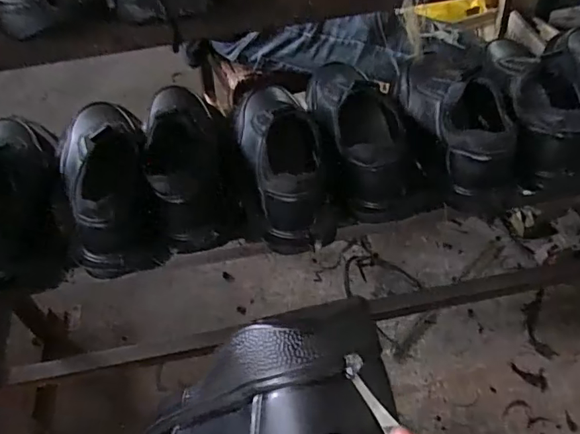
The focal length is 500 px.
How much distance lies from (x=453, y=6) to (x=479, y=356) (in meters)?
1.201

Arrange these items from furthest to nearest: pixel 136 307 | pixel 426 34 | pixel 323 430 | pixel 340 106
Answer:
1. pixel 136 307
2. pixel 426 34
3. pixel 340 106
4. pixel 323 430

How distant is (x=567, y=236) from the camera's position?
1174 millimetres

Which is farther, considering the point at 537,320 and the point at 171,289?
the point at 171,289

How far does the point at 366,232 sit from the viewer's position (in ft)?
4.326

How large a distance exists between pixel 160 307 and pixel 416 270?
2.133 ft

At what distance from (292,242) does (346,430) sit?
1.003ft

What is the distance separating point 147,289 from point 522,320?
89.4 centimetres

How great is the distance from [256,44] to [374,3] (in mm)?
555

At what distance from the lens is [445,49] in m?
0.890

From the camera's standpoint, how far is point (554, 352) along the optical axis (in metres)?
1.068

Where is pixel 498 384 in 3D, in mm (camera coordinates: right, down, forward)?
(435, 350, 1036)

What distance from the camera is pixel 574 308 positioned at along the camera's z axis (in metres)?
1.113

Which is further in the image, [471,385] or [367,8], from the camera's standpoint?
[471,385]

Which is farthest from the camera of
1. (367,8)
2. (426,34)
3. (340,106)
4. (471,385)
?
(471,385)

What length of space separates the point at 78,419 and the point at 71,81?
1427 millimetres

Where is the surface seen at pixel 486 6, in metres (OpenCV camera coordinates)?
(0.645, -0.691, 1.628)

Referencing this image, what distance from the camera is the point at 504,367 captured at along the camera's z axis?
106.1 cm

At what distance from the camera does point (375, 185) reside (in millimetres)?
527

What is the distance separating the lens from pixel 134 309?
1.221 m

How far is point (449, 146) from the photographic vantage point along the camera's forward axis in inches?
21.76

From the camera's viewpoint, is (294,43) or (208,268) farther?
(208,268)

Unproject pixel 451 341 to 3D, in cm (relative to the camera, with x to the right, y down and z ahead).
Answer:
(35.9, 27.7, 110.7)
